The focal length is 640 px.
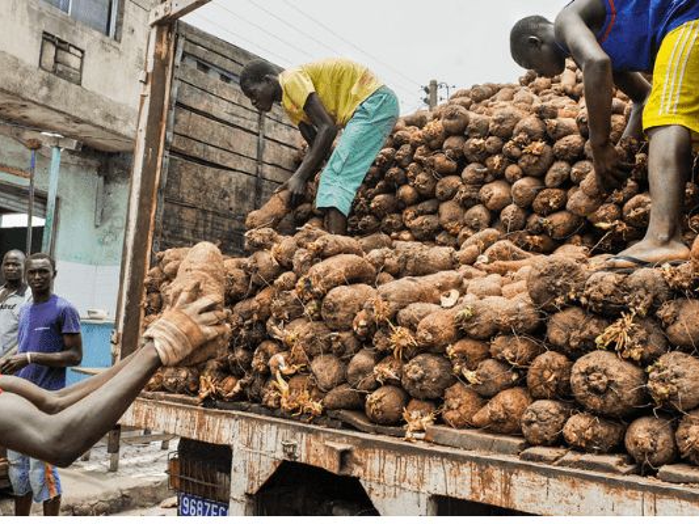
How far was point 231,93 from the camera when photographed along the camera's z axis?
192 inches

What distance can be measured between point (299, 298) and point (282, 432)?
28.7 inches

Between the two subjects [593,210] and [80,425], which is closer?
[80,425]

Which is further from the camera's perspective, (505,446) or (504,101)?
(504,101)

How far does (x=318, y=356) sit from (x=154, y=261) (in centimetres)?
157

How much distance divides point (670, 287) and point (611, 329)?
0.77 ft

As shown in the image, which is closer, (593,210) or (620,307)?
(620,307)

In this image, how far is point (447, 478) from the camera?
7.16 ft

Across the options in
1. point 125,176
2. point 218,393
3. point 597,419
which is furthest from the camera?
point 125,176

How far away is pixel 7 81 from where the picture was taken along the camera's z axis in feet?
32.8

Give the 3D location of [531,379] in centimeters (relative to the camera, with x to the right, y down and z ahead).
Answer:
(68, 44, 239)

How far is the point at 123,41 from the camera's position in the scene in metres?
12.4

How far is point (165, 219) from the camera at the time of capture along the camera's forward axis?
4.12m

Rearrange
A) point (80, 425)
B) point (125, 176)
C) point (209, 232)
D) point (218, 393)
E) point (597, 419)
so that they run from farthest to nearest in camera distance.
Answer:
point (125, 176) > point (209, 232) > point (218, 393) > point (597, 419) > point (80, 425)

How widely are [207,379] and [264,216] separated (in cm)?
156

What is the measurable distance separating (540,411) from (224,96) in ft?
11.5

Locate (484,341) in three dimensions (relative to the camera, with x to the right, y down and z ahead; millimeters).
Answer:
(549, 324, 2617)

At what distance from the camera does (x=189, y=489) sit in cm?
329

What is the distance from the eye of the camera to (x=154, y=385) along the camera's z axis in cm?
364

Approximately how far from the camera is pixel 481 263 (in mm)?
3437

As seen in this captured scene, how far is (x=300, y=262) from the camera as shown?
10.7 ft

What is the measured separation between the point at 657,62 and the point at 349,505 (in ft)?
7.56

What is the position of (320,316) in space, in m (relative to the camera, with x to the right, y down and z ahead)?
(-0.14, 0.27, 3.12)
